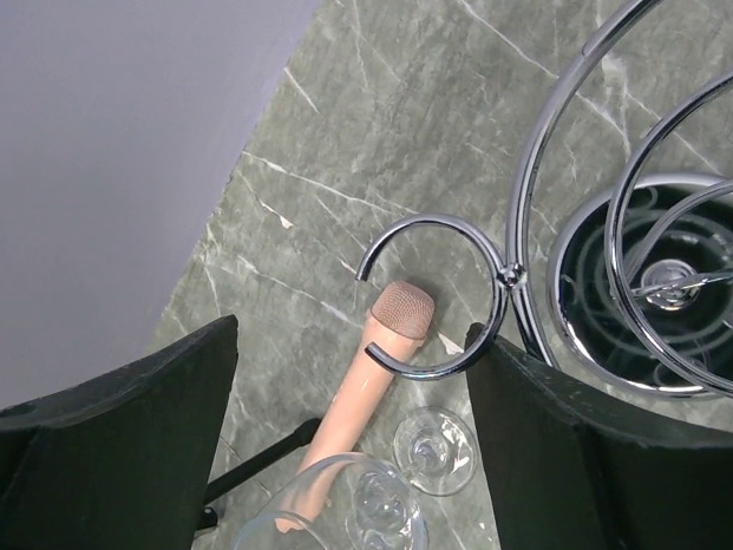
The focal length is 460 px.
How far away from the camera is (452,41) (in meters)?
0.376

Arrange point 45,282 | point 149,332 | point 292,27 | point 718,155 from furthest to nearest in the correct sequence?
point 149,332, point 292,27, point 45,282, point 718,155

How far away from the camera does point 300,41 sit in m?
0.446

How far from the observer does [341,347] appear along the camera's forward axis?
0.409 metres

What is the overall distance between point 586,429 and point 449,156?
32.9 centimetres

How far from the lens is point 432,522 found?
0.364 m

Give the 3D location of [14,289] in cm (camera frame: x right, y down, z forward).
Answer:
(-29.7, 1.2, 38.8)

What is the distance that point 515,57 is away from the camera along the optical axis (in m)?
0.353

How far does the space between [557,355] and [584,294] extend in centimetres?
4.9

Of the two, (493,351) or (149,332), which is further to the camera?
(149,332)

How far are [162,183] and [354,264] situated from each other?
19.8 centimetres

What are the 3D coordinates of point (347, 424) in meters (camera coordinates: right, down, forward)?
(-0.015, 0.119, 0.368)

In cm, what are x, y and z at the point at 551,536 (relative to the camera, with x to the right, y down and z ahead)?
(3.3, 4.6, 8.0)

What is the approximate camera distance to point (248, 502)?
0.448 metres

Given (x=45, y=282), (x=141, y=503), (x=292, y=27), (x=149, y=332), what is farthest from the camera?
(x=149, y=332)

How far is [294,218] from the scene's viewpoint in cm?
43.9

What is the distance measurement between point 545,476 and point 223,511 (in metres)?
0.465

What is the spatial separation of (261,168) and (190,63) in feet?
0.365

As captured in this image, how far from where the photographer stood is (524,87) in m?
0.348

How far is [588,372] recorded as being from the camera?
0.319 meters

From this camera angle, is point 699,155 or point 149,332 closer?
point 699,155

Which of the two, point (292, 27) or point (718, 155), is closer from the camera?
point (718, 155)

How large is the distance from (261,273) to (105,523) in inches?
15.10
